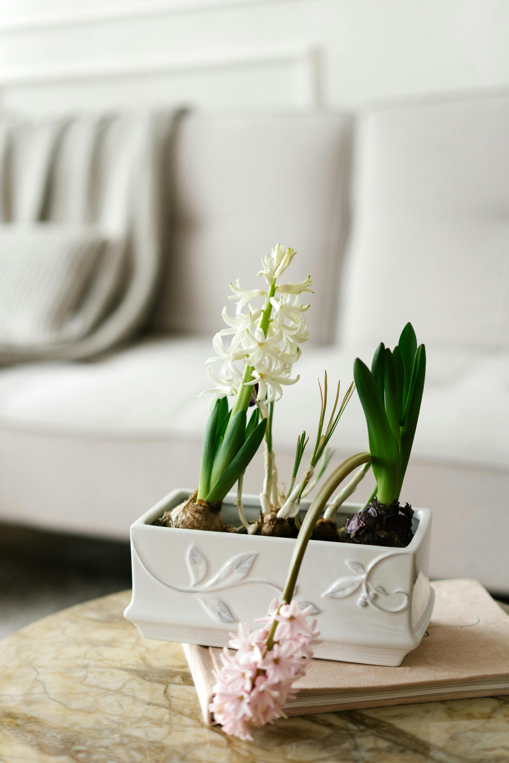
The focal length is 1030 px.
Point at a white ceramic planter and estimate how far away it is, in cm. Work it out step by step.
Location: (255, 572)
Opposite edges: (134, 570), (432, 600)
Size in the image = √((432 − 134)² + (600 − 570)²) = 300 px
Real size ≈ 25.5 cm
Depth = focal length × real size / size in the image = 1030 × 25.5 / 300 = 87.5 cm
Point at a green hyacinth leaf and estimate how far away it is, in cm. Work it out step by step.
Location: (413, 408)
Opposite edges: (399, 489), (422, 344)
Size in the image = √((422 − 399)² + (489 − 344)²) = 147 px
Real size ≈ 12.7 cm
Depth = focal length × real size / size in the image = 1030 × 12.7 / 147 = 89.0 cm
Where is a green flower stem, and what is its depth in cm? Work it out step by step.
Location: (311, 523)
Opposite edges: (267, 648), (357, 453)
Size in the image = √((357 − 267)² + (648 − 453)²) = 215 px
Real size ≈ 17.1 cm
Depth = focal length × real size / size in the image = 1030 × 17.1 / 215 = 81.9 cm
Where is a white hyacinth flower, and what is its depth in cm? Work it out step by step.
Location: (258, 340)
Opposite edges: (212, 406), (293, 250)
Size in the image = √((293 − 212)² + (406 − 250)²) = 176 px
Real size ≈ 14.8 cm
Depth = focal length × real size / size in the image = 1030 × 14.8 / 176 = 86.6 cm
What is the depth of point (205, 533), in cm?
88.2
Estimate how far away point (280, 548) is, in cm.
86.8
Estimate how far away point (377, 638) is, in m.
0.863
